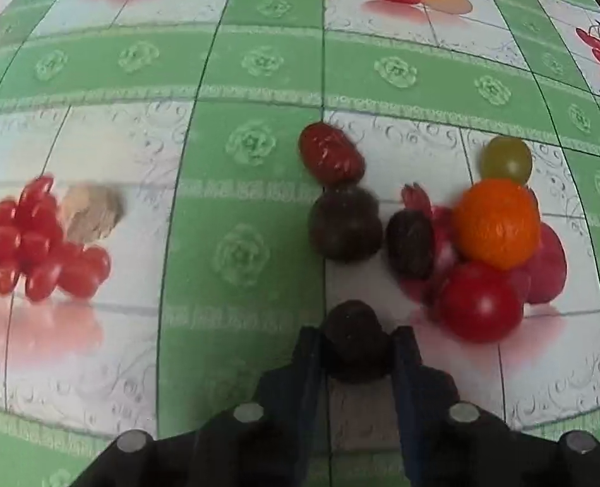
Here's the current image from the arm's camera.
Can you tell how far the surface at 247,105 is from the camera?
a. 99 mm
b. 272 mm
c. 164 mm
c
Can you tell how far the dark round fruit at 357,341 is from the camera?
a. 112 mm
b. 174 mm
a
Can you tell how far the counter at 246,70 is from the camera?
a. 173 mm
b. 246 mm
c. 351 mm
a
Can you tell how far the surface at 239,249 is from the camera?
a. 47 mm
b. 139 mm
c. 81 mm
b
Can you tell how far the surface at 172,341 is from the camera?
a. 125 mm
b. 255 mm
a
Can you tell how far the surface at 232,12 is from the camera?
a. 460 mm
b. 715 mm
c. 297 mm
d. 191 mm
d
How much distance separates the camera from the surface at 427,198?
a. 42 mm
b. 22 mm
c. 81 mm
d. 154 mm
d
